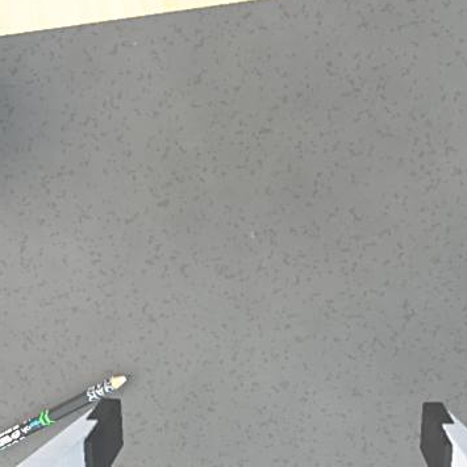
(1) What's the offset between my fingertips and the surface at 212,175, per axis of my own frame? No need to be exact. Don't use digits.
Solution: left by four centimetres, up by seven centimetres and forward by twelve centimetres
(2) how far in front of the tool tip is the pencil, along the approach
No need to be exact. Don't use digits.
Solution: eleven centimetres
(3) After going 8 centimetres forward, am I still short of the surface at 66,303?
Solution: yes
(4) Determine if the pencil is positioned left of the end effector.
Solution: yes
